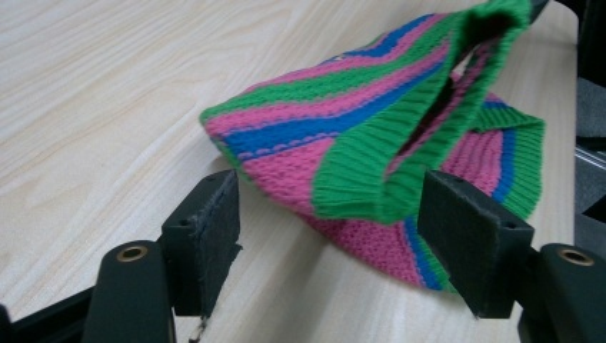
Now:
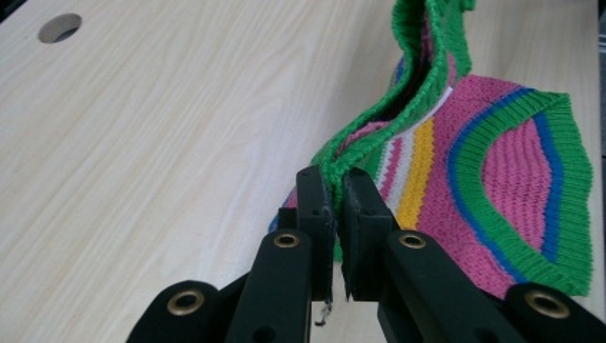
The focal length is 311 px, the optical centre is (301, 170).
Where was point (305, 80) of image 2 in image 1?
[284, 39]
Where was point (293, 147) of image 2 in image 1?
hidden
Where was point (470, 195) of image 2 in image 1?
hidden
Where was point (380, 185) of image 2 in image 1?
hidden
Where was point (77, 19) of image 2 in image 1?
out of view
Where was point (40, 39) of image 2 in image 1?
out of view
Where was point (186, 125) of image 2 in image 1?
[130, 44]
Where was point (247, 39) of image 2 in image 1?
out of view
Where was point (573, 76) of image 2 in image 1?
[553, 108]
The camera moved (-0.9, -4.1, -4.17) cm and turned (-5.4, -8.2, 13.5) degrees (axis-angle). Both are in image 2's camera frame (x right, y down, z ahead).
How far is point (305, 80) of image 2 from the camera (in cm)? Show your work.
In image 1: (284, 39)
Lens distortion: small
Without the rotation = (284, 39) rotated by (5.4, 8.2, -13.5) degrees = (293, 7)
Disparity in y = 7 − 80 = -73 px
Pixels from centre = 7 − 170 = -163 px
Depth = (focal length × move down − pixels from centre × move ahead) / disparity = (311 × (-4.1) − (-163) × (-4.17)) / (-73) = (-1275.1 − 679.71) / (-73) = -1954.81 / (-73) = 26.8 cm
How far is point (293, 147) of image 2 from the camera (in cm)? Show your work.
In image 1: hidden, so can't triangulate
Depth by eye ≈ 23.6 cm
